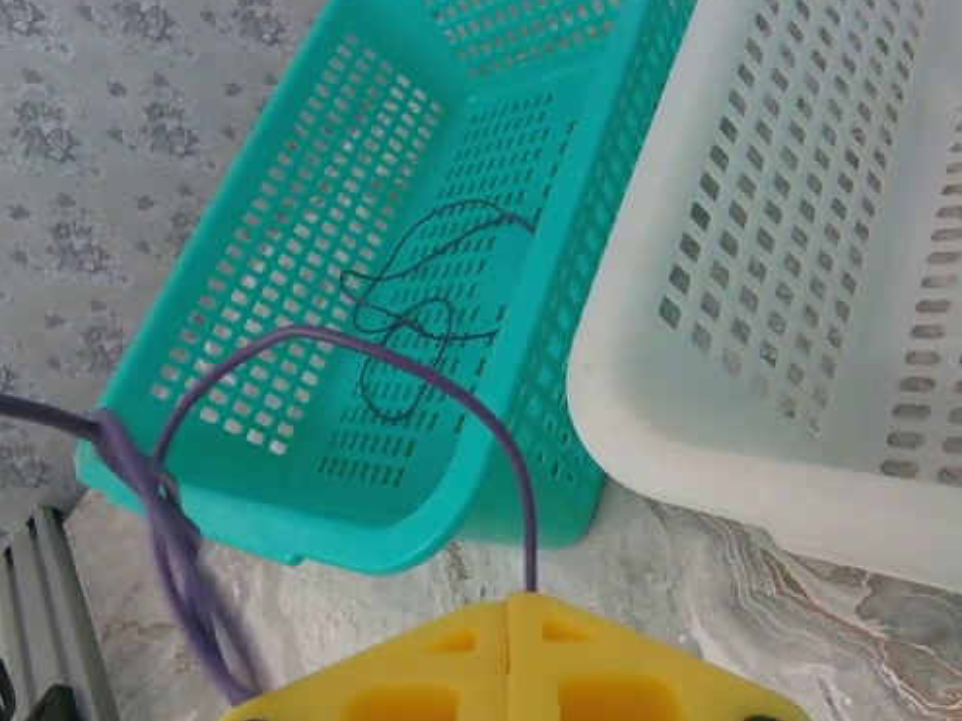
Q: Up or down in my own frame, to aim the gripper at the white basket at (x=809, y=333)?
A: Down
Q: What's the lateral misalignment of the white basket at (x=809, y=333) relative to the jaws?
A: 96 mm right
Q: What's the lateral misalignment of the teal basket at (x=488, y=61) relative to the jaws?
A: 5 mm left
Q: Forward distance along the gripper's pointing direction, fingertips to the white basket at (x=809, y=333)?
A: Roughly 145 mm
